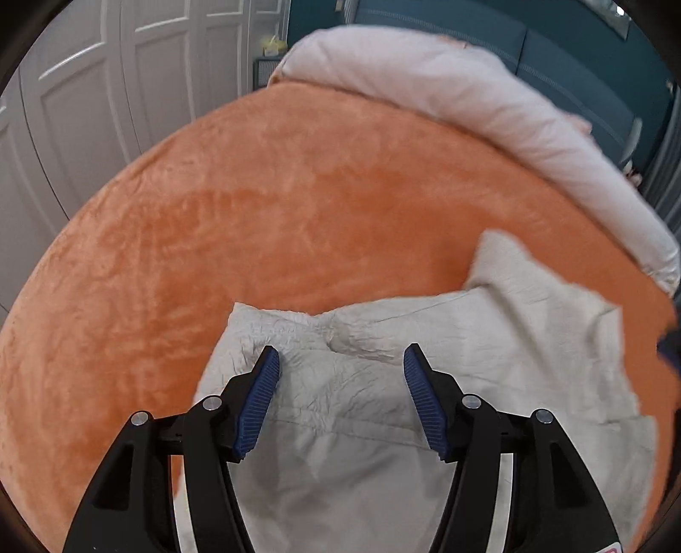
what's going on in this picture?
a two-fingered black gripper is held over a crumpled pale garment lying on an orange bedspread, with white panelled doors and a dark teal wall behind the bed.
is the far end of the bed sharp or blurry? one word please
blurry
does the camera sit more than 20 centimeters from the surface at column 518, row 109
yes
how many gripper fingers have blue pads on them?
two gripper fingers have blue pads.
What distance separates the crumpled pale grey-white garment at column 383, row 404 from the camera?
12.5 centimeters
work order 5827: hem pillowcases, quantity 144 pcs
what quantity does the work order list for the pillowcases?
it lists 144 pcs.
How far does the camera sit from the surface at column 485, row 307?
17.3 centimeters
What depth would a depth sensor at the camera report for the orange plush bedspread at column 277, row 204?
25.7 centimeters
